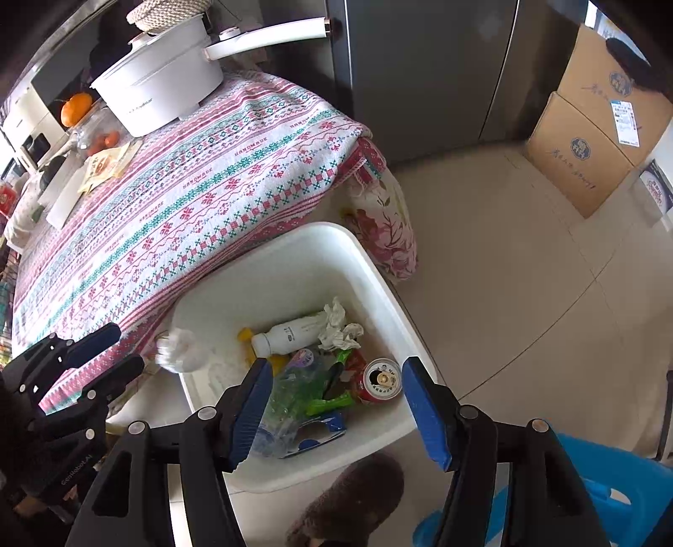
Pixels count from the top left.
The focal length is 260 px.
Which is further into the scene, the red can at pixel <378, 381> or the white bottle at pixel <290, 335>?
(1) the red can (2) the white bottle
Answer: 2
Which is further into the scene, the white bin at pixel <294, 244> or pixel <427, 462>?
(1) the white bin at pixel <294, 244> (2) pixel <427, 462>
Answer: 2
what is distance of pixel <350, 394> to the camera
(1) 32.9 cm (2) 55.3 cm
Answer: 1
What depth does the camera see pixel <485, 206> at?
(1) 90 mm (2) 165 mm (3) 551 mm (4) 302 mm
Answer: 3
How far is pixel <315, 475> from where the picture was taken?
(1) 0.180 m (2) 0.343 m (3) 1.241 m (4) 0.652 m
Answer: 1
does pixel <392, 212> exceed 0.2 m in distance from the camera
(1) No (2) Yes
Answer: 2
